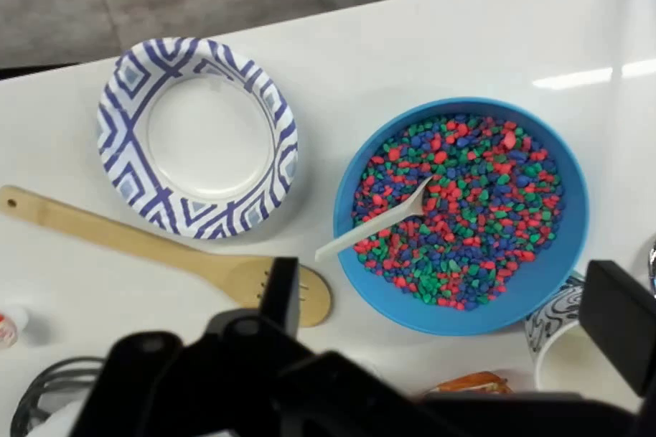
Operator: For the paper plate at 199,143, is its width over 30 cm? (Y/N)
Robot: N
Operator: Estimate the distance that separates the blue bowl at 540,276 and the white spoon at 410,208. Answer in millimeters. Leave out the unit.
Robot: 108
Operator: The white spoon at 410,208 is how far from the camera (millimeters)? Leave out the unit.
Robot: 391
